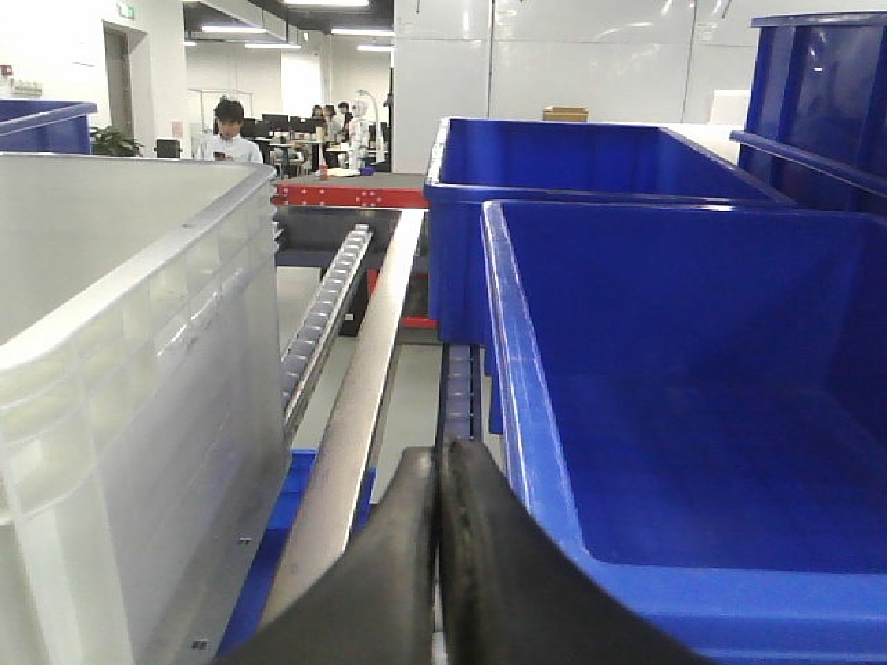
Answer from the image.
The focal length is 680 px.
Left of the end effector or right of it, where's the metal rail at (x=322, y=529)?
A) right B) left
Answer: B) left
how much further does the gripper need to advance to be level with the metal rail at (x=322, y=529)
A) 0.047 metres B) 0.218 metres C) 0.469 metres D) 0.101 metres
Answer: B) 0.218 metres
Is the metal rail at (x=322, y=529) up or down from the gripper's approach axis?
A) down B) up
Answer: A) down
